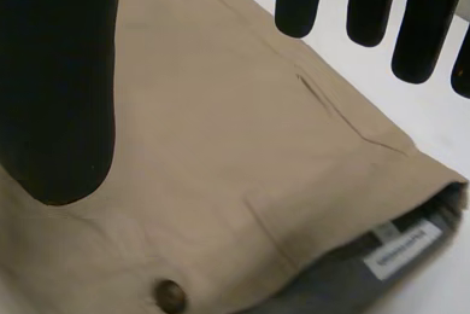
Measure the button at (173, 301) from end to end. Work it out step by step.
Actual size ≈ 2.0 cm
Edge pixels: (157, 284), (183, 311)
Apparent size = √((183 - 157)² + (311 - 284)²) = 37 px
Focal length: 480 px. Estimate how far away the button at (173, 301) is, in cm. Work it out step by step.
Distance = focal length · actual size / apparent size = 480 · 2.0 / 37 = 25.9 cm
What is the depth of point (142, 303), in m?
0.241
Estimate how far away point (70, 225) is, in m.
0.263
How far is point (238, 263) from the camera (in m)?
0.274
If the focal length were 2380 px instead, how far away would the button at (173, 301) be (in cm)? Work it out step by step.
Distance = focal length · actual size / apparent size = 2380 · 2.0 / 37 = 128.6 cm
